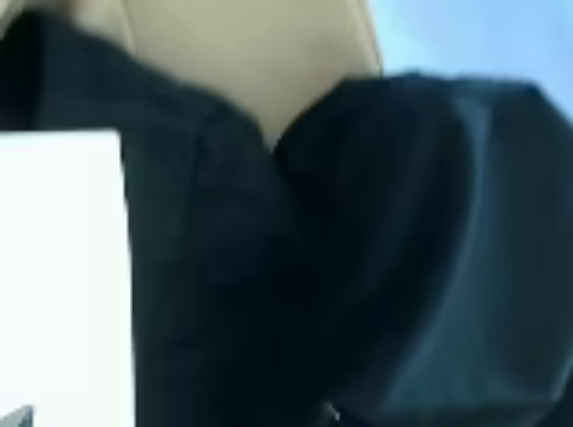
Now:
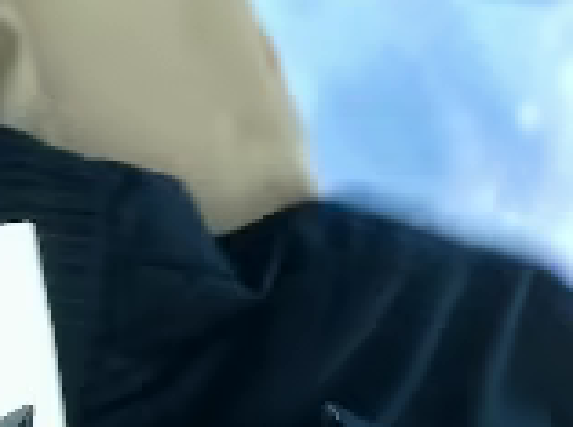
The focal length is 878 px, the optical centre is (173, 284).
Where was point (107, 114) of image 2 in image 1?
[187, 39]
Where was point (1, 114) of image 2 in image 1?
[81, 29]
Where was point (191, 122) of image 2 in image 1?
[272, 52]
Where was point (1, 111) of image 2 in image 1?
[82, 25]
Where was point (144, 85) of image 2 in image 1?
[226, 10]
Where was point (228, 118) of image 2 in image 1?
[310, 51]
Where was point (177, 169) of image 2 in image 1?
[254, 101]
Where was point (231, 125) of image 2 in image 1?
[313, 59]
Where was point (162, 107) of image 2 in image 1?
[243, 35]
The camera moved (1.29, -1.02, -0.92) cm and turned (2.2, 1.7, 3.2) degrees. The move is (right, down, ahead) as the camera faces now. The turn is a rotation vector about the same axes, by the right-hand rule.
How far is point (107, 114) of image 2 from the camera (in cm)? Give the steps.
Match in image 1: (187, 39)
Lens distortion: small
Without the rotation = (187, 39) rotated by (-2.2, -1.7, -3.2) degrees = (148, 75)
Disparity in x = 148 - 107 = 41 px
Pixels from centre = 148 - 173 = -25 px
Depth = (focal length * move right - pixels from centre * move ahead) / disparity = (878 * 1.29 - (-25) * (-0.92)) / 41 = (1132.62 - 23) / 41 = 1109.62 / 41 = 27.1 cm
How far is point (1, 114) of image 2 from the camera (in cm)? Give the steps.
Match in image 1: (81, 29)
Lens distortion: small
Without the rotation = (81, 29) rotated by (-2.2, -1.7, -3.2) degrees = (43, 70)
Disparity in y = 70 - 114 = -44 px
Pixels from centre = 70 - 284 = -214 px
Depth = (focal length * move down - pixels from centre * move ahead) / disparity = (878 * (-1.02) - (-214) * (-0.92)) / (-44) = (-895.56 - 196.88) / (-44) = -1092.44 / (-44) = 24.8 cm
